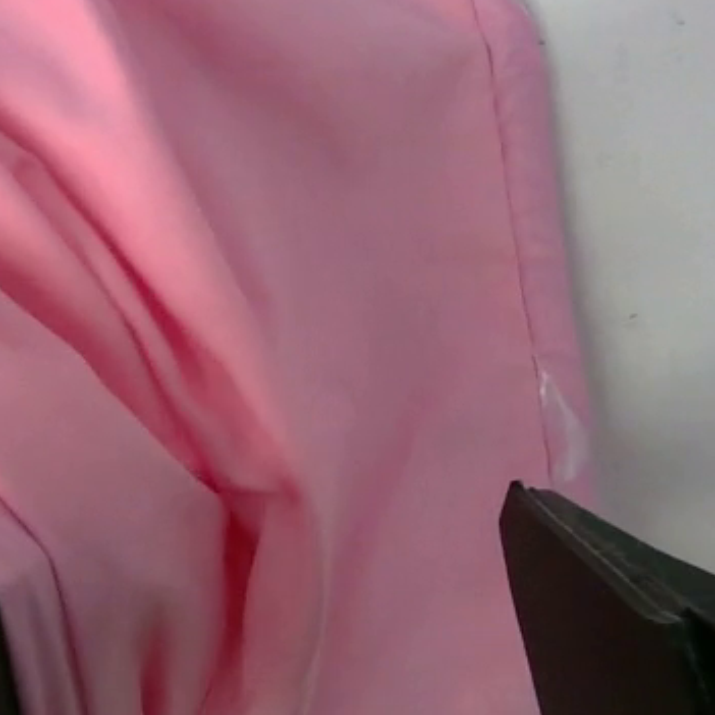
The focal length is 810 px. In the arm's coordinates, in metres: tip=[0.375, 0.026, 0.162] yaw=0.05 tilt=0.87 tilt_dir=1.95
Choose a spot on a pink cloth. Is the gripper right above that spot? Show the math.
Pink cloth: pixel (273, 314)
Where the gripper would land: (424, 432)
Error right in the image ≈ -0.036 m
Error up in the image ≈ 0.036 m
Image right, in the arm's axes = (cos(yaw), sin(yaw)) = (cos(0.05), sin(0.05)) = (0.999, 0.050)
Image up, in the arm's axes = (-sin(yaw), cos(yaw)) = (-0.050, 0.999)
Move = error right × image right + error up × image up = -0.036 × (0.999, 0.050) + 0.036 × (-0.050, 0.999) = (-0.038, 0.034) m
Target = tip + move = (0.375, 0.026) + (-0.038, 0.034) = (0.337, 0.060) m
Length of the move = √((-0.038)² + 0.034²) = 0.051 m
Lined up (within 0.02 m)? 0.051 ≥ 0.02, so no
